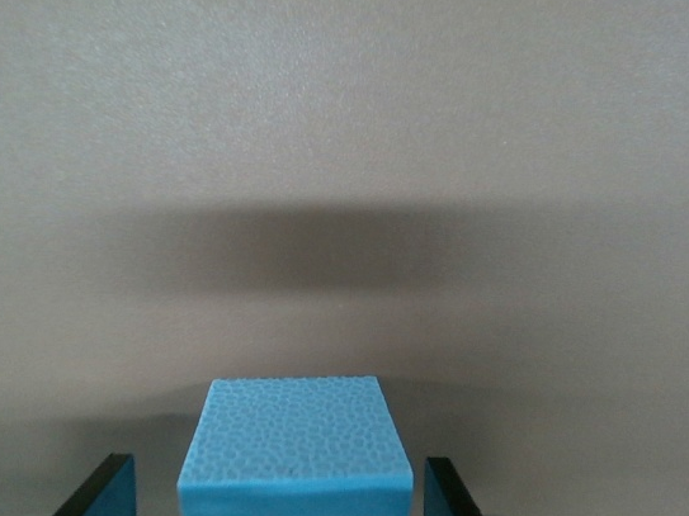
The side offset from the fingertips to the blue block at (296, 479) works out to 0.6 centimeters to the right.
